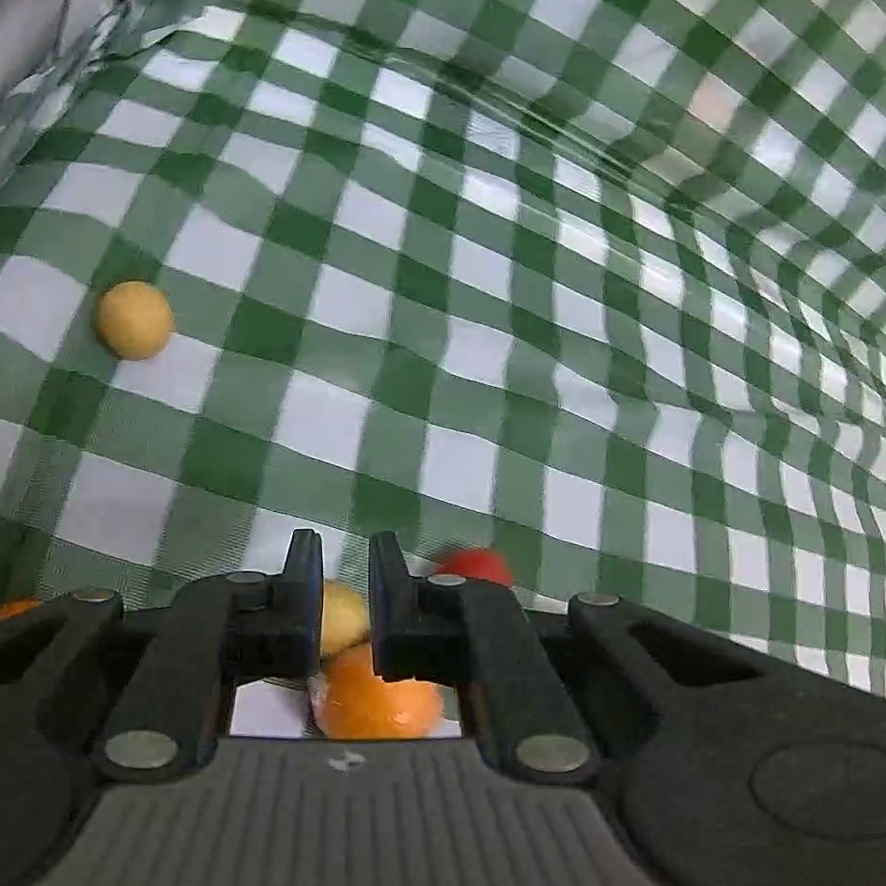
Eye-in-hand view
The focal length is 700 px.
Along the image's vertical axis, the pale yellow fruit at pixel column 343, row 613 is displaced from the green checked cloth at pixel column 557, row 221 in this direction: down.
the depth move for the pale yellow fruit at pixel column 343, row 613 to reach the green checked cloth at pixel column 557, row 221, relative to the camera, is farther
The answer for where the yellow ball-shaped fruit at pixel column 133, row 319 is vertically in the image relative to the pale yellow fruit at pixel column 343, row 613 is up.
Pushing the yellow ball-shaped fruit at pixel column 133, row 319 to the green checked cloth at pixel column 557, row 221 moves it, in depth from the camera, farther
